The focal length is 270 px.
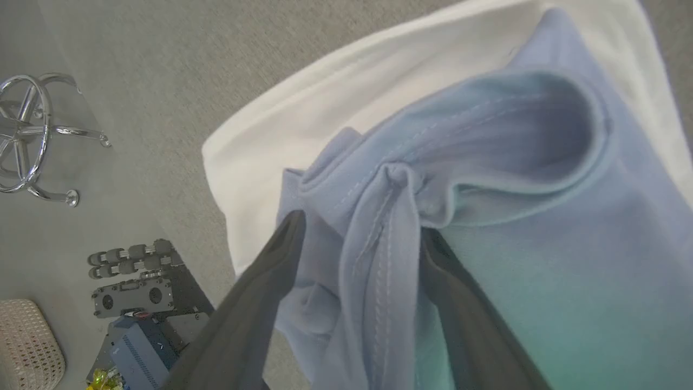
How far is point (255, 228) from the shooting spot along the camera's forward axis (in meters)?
0.141

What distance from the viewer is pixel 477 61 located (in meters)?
0.116

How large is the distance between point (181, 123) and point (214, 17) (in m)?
0.063

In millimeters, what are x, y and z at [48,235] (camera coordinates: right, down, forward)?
(-994, 141, 838)

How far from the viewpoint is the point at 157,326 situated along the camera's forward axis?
42.5cm

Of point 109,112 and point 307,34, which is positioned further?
point 109,112

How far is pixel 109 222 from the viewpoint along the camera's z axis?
0.792m

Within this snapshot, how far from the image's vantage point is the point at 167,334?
16.66 inches

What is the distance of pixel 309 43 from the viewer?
131mm

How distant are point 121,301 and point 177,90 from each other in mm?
442

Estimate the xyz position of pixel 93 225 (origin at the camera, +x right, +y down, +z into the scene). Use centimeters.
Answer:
(-79.3, 9.8, 80.3)

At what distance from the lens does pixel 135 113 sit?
0.168 meters

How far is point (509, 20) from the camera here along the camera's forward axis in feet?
0.359

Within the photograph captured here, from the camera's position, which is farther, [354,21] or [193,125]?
[193,125]

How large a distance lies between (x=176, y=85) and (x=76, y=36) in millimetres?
110

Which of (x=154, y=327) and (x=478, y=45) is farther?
(x=154, y=327)

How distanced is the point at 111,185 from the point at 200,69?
894 millimetres
